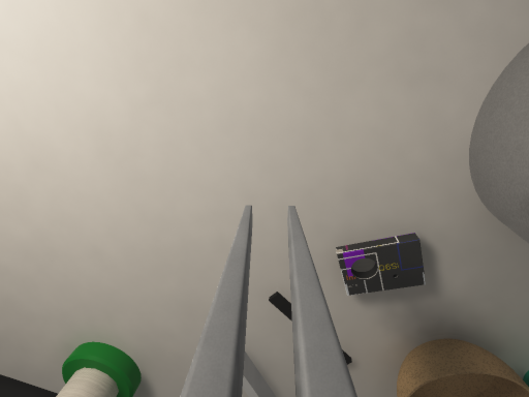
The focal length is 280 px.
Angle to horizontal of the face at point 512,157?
~89 deg.
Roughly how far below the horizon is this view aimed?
~66 deg.
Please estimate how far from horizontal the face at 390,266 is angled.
~0 deg.
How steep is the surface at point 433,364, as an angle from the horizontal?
~84 deg.
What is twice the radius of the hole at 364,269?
~2.2 centimeters.
